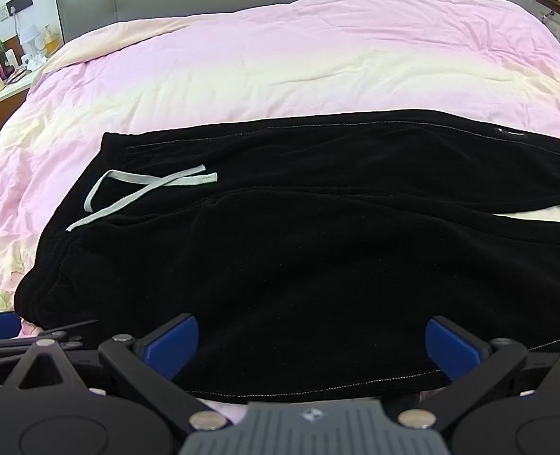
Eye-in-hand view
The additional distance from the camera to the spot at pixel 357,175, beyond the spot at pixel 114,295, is 117 mm.
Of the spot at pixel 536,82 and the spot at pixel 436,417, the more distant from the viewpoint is the spot at pixel 536,82.
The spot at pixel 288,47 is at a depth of 773 mm.
